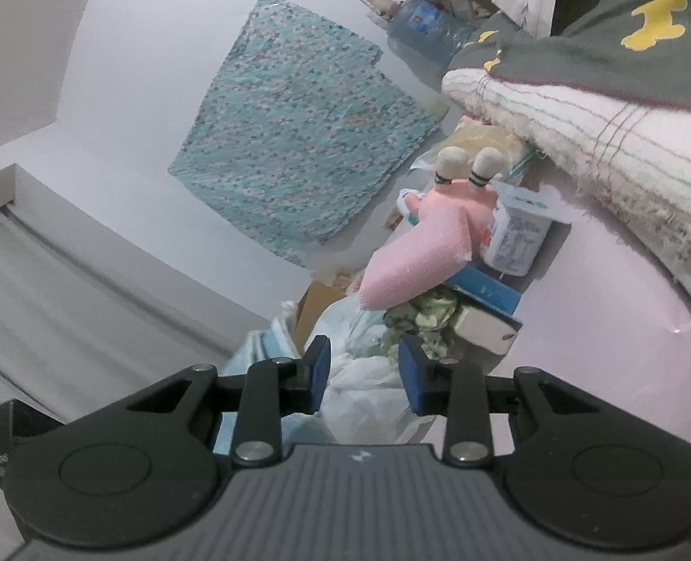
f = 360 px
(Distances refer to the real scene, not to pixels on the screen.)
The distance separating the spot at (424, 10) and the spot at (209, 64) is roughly 122 centimeters.
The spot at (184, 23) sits 158 centimeters from the camera.
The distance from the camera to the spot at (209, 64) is 172 centimeters.
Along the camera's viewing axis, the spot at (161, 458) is 5 centimeters out.
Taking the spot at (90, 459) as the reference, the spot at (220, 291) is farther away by 183 centimeters.
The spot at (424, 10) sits 129 centimeters from the camera.
